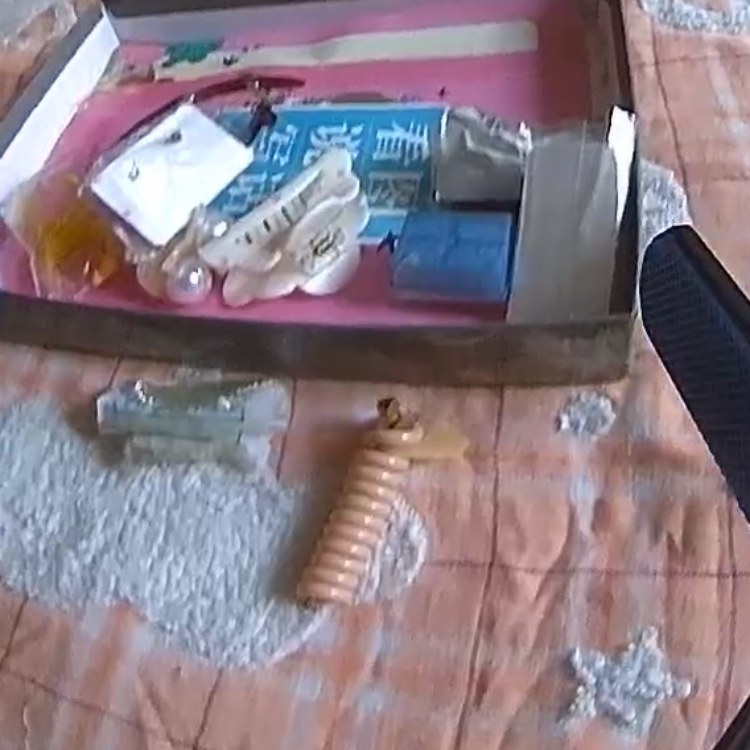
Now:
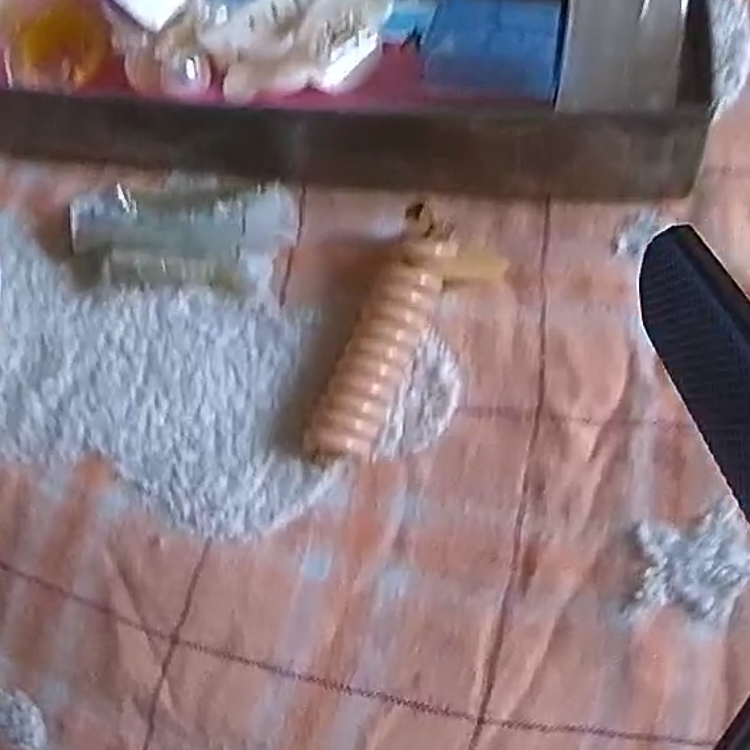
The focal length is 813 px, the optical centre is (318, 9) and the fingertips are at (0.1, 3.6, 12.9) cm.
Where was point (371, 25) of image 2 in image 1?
[350, 236]
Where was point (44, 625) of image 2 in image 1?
[85, 737]
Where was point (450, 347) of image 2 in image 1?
[418, 512]
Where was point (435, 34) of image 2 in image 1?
[403, 246]
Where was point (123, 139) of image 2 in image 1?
[138, 338]
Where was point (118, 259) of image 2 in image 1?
[137, 443]
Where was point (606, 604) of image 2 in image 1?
[546, 715]
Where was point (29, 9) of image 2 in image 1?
[49, 213]
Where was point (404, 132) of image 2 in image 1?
[377, 337]
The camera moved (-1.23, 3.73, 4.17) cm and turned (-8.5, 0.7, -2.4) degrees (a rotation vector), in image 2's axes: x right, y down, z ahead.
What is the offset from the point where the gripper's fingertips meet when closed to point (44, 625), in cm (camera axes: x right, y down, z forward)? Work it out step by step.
Match in image 1: (85, 737)
Lens distortion: too large to triangulate
Depth ≈ 16.2 cm
Right of the camera ≈ -7.3 cm
Down from the camera ≈ 16.5 cm
Offset = (right, down, depth) - fingertips = (-7.3, 16.5, 16.2) - (0.1, 3.6, 12.9) = (-7.4, 12.9, 3.3) cm
If I closed now, would that point be between the fingertips? no
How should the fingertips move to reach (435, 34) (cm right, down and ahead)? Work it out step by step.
Match in image 1: (403, 246)
Lens distortion: too large to triangulate
Depth ≈ 25.3 cm
Right of the camera = (x - centre x) · depth / focal length = (435 - 318) · 25.3 / 813 = 3.6 cm
Down from the camera = (y - centre y) · depth / focal length = (34 - 9) · 25.3 / 813 = 0.8 cm
Offset = (right, down, depth) - fingertips = (3.6, 0.8, 25.3) - (0.1, 3.6, 12.9) = (3.5, -2.8, 12.4) cm
If I closed now, would that point be between the fingertips? no
